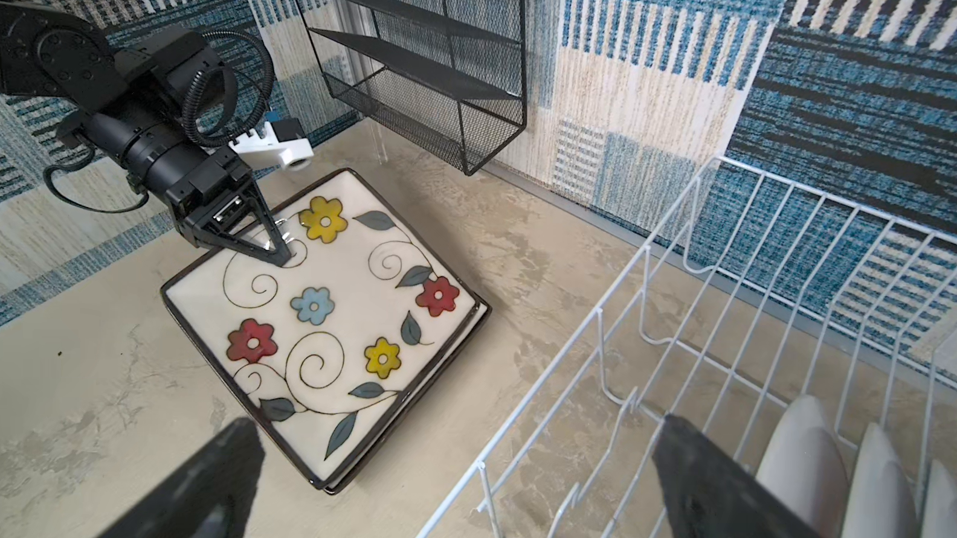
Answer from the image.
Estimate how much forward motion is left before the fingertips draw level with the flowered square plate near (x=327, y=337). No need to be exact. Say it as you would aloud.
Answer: twenty-four centimetres
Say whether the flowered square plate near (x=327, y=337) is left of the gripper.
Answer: yep
